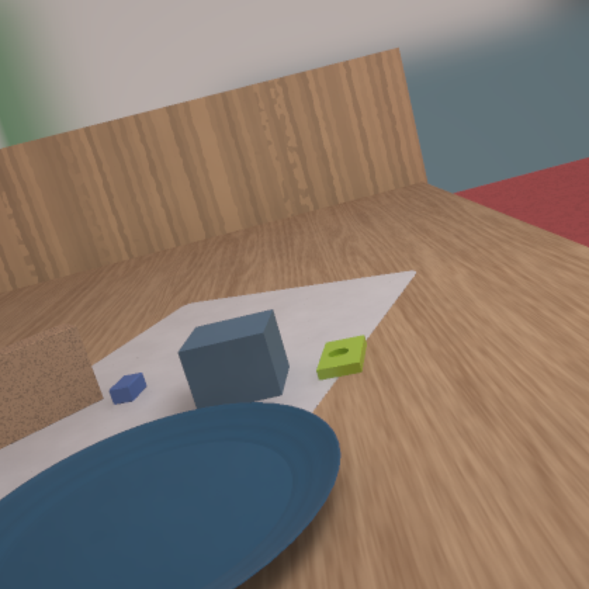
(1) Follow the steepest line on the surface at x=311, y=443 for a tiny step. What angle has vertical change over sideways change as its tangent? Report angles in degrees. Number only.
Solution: 22
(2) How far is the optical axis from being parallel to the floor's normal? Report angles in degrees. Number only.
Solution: 76
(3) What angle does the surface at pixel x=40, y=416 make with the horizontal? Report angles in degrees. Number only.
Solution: 90
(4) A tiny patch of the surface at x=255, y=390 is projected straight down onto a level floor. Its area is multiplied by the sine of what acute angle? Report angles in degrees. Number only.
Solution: 0
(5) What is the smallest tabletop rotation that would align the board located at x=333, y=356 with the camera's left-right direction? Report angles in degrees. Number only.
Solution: 80
